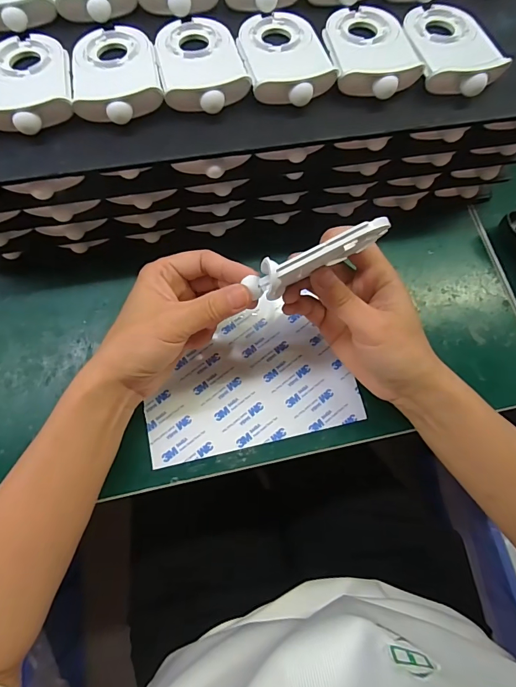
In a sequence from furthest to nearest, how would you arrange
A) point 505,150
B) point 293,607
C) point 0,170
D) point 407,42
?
point 293,607, point 505,150, point 407,42, point 0,170

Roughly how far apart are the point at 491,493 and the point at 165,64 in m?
0.383

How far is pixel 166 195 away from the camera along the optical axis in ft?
0.993

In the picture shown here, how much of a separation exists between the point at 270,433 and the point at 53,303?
0.731 feet

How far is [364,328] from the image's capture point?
10.15 inches

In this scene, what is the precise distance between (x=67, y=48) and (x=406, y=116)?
0.806 feet

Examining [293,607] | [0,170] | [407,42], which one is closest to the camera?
[0,170]

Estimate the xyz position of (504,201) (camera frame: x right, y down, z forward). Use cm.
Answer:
(24.8, -14.4, 39.4)

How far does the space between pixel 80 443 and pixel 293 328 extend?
0.188 metres

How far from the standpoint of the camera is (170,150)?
257mm

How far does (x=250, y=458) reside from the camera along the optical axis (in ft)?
1.018

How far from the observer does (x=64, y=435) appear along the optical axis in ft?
0.816

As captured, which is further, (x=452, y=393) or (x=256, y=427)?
(x=256, y=427)

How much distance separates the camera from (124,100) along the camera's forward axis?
0.793ft

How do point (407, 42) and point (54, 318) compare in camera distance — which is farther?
point (54, 318)

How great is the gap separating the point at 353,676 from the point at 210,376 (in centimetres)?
21.2

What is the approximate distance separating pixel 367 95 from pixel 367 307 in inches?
5.85

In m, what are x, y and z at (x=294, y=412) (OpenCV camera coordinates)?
(0.029, 0.057, 0.321)

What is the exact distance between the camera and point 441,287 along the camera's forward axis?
0.359m

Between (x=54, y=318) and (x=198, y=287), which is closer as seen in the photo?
(x=198, y=287)

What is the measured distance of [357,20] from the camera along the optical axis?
0.931ft

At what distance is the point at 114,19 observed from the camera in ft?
0.907

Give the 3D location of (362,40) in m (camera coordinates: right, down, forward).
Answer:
(0.075, -0.219, 0.275)
